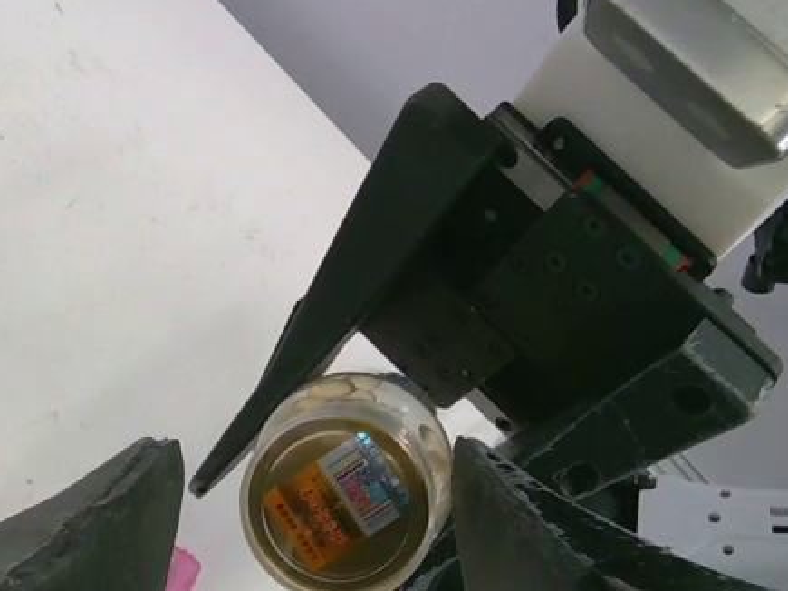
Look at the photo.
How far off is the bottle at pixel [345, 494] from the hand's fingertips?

0.013 m.

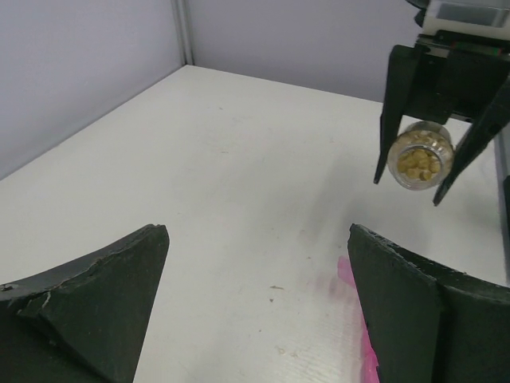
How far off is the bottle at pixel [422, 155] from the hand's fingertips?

0.164 m.

